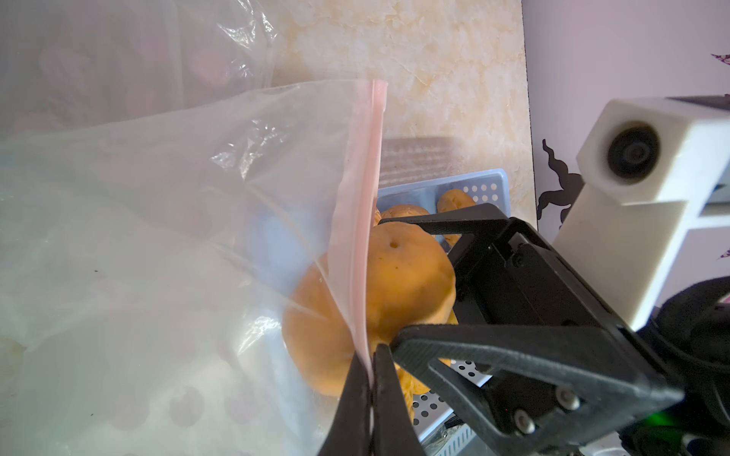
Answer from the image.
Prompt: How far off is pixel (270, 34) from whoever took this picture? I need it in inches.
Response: 10.3 inches

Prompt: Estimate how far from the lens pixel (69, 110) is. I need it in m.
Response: 0.184 metres

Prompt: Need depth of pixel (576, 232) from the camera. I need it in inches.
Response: 5.1 inches

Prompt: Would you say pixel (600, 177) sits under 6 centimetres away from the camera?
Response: No

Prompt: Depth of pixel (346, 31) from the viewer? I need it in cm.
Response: 31.0 centimetres

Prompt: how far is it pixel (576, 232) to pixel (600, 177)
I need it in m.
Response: 0.030 metres

